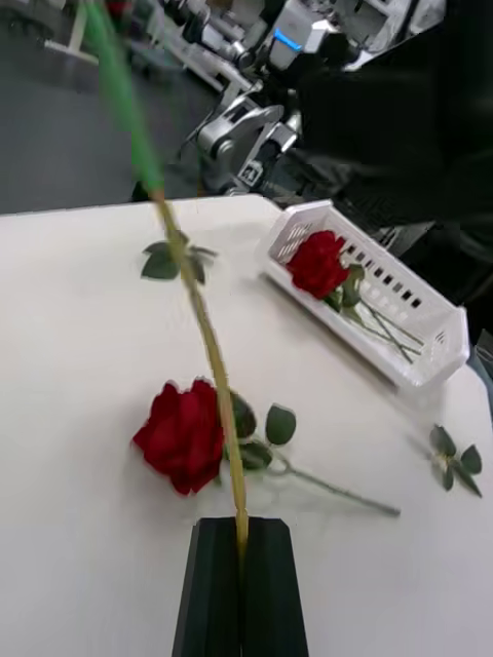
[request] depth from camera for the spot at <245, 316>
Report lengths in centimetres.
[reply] Around 58.5cm.
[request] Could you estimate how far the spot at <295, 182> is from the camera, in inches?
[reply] The camera is 161.8in from the spot at <295, 182>.
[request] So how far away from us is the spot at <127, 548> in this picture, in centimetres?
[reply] Close to 28.1cm.
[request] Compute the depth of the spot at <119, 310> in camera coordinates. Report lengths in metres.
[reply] Maybe 0.453m.
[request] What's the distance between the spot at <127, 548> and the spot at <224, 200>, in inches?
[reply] It comes to 29.3in.
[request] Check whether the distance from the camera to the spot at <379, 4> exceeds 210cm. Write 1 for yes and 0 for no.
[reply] 1
